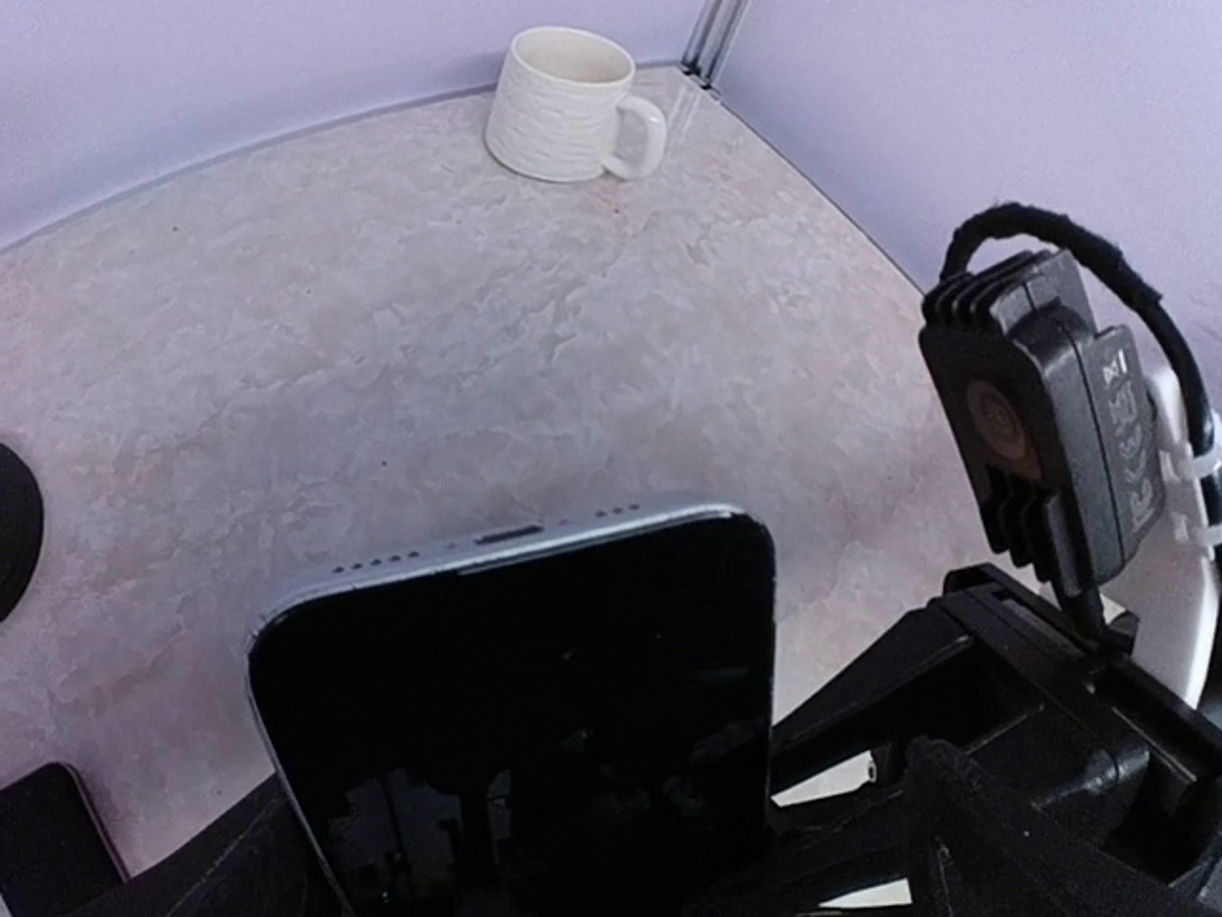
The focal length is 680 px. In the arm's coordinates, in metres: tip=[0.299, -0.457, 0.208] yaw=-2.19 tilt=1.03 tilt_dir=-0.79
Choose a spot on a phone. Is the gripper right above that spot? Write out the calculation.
Phone: at (516, 721)
Spot straight below the gripper: (620, 793)
Gap right in the picture: about -0.018 m
Gap up in the picture: about 0.008 m
Picture right, in the arm's axes = (cos(yaw), sin(yaw)) = (cos(-2.19), sin(-2.19)) = (-0.580, -0.814)
Picture up, in the arm's axes = (-sin(yaw), cos(yaw)) = (0.814, -0.580)
Move = gap right * picture right + gap up * picture up = -0.018 * (-0.580, -0.814) + 0.008 * (0.814, -0.580) = (0.017, 0.010) m
New position = tip + move = (0.299, -0.457) + (0.017, 0.010) = (0.316, -0.447) m
Length of the move = sqrt(0.017^2 + 0.010^2) = 0.01972 m
Lined up (within 0.02 m)? 0.01972 < 0.02, so yes
